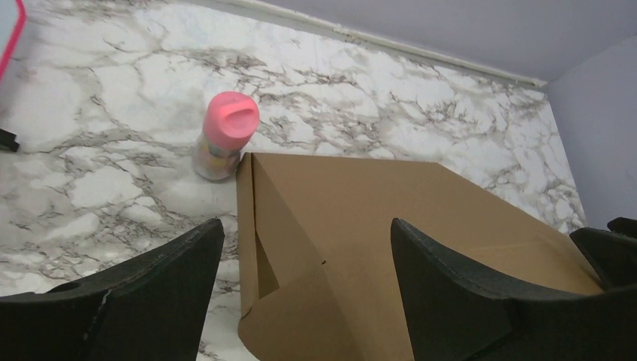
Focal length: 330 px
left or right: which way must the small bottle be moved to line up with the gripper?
right
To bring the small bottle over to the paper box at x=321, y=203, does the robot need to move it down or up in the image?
down
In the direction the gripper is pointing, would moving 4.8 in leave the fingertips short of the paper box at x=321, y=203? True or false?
false
